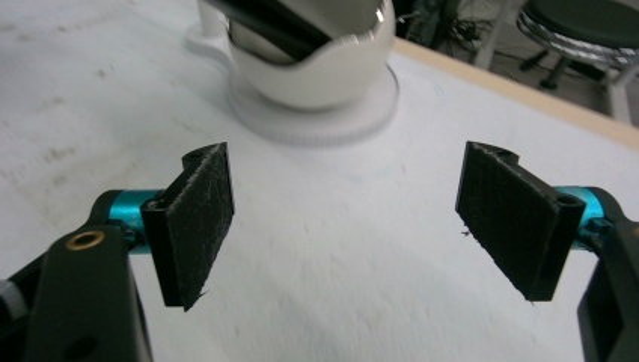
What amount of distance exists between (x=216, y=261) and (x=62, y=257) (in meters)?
0.151

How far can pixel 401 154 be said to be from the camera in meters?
0.280

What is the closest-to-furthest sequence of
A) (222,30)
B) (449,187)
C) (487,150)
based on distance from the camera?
(487,150)
(449,187)
(222,30)

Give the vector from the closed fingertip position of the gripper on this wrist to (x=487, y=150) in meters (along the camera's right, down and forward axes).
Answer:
(0.042, -0.016, -0.014)

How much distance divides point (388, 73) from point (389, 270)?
21.5 centimetres

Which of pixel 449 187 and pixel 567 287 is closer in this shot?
pixel 567 287

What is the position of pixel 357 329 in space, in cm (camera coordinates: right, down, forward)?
(2.2, 8.5, 18.6)

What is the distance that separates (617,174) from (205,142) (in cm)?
35.3

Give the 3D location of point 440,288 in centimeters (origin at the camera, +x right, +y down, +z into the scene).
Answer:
(7.6, 6.8, 20.5)

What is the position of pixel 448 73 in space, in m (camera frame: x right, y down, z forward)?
(0.148, -0.123, 0.373)

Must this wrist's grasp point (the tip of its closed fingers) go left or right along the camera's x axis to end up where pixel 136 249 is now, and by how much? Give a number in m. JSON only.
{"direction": "left", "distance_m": 0.053}

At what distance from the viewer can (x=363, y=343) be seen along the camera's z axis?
0.596 ft

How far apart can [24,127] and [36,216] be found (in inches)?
4.17

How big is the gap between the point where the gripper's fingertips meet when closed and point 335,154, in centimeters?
16.6

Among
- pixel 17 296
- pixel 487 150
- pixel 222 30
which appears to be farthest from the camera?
pixel 222 30

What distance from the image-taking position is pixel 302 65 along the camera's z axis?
0.226 metres

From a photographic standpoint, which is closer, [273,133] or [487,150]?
[487,150]

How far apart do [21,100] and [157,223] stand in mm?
340

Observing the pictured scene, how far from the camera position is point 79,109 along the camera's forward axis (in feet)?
0.969

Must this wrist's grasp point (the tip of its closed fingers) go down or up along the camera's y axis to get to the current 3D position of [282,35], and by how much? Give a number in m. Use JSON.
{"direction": "up", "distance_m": 0.101}

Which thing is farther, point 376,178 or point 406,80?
point 406,80

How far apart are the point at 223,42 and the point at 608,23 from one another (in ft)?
3.020

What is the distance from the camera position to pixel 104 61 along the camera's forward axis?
348 millimetres

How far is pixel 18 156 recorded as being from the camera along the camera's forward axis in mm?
255

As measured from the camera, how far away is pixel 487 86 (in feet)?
1.209

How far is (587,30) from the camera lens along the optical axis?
0.746 m

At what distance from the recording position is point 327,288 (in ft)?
0.658
